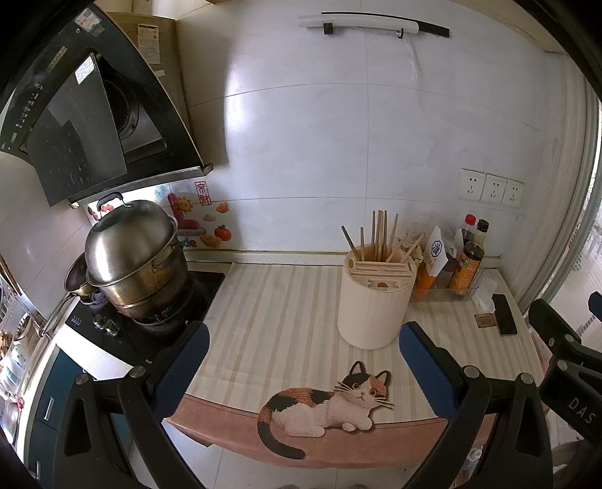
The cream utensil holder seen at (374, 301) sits 0.379m from the camera.
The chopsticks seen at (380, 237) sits 0.444m from the camera.
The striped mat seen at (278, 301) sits 0.605m from the camera.
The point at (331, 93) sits 0.413m from the camera.
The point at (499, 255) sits 0.609m from the camera.
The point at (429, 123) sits 0.416m from the camera.
